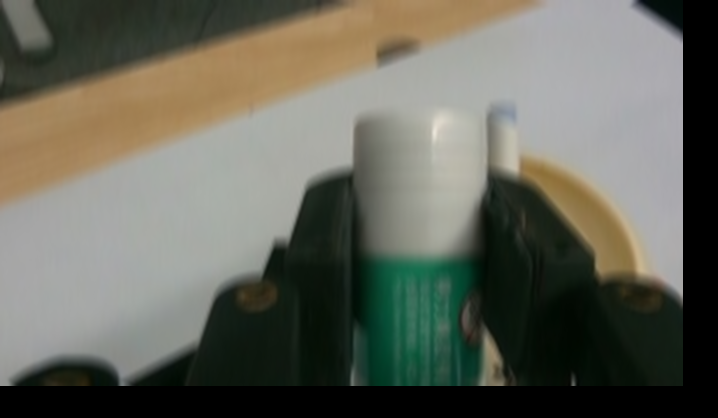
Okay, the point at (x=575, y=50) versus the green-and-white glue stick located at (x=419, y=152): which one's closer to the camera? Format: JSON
{"value": "green-and-white glue stick located at (x=419, y=152)"}

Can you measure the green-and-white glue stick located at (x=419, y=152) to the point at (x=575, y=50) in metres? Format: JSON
{"value_m": 0.419}

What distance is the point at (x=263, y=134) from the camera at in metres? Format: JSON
{"value_m": 0.328}

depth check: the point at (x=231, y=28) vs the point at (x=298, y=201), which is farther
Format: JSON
{"value": "point at (x=231, y=28)"}

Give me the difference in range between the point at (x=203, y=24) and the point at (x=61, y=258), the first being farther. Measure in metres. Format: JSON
{"value_m": 1.107}

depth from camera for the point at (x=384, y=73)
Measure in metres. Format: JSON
{"value_m": 0.378}

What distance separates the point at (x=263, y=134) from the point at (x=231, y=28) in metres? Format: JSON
{"value_m": 1.149}

